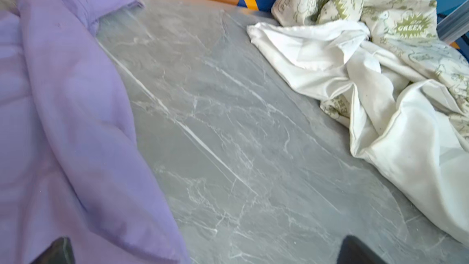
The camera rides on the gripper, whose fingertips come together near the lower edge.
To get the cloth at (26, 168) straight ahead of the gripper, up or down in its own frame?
Down
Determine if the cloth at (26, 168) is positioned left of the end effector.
Yes
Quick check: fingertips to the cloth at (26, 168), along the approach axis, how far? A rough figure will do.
Around 15 cm
